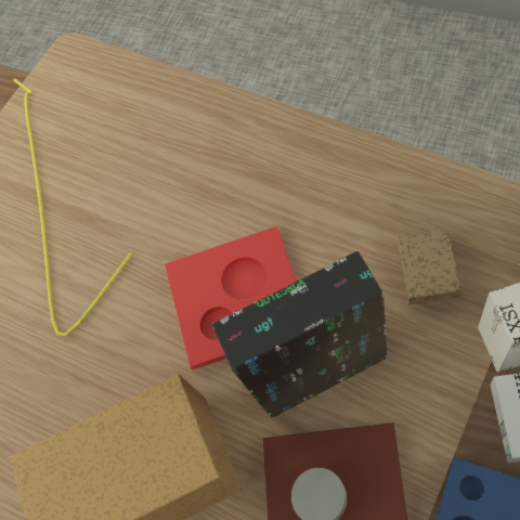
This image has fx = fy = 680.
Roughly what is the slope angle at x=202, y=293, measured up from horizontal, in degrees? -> 0°
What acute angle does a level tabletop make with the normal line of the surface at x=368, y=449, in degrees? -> 90°
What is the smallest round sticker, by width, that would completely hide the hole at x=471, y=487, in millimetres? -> 17 mm
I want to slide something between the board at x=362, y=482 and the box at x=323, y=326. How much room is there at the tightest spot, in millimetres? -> 15 mm
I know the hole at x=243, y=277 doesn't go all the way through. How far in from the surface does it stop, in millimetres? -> 7 mm
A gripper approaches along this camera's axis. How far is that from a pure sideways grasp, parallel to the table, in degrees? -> 63°
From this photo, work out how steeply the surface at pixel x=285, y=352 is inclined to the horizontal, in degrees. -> 90°
